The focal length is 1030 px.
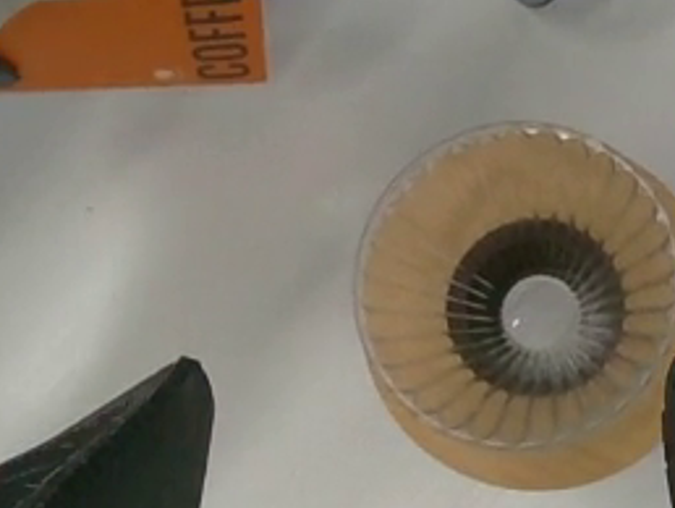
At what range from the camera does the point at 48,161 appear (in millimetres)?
577

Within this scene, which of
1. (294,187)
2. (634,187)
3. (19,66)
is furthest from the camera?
(294,187)

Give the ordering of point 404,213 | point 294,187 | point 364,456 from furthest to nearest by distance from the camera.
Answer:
point 294,187
point 364,456
point 404,213

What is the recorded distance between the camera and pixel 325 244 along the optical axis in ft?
1.703

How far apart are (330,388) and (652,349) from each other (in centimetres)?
21.4

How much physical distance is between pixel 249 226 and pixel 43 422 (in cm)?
14.6

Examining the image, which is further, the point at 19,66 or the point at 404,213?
the point at 19,66

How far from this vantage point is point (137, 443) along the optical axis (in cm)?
11.6

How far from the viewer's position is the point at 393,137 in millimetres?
520

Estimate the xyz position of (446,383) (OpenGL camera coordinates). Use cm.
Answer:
(3.6, -4.2, -33.6)

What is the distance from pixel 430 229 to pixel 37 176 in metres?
0.297

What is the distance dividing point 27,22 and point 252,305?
171 millimetres

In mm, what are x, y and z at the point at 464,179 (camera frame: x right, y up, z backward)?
(44, 26, -353)

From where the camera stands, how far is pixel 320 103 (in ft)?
1.760

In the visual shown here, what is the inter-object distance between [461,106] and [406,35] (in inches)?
1.96

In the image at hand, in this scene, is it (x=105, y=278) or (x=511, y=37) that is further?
(x=105, y=278)

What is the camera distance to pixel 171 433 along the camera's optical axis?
0.422 feet

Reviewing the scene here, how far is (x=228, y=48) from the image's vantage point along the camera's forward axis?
0.448 metres

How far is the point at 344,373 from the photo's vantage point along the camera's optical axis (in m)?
0.502

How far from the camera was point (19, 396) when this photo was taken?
55.2cm

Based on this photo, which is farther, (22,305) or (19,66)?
(22,305)

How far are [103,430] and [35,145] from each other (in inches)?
19.37

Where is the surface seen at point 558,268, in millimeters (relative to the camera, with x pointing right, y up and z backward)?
(76, -5, -344)
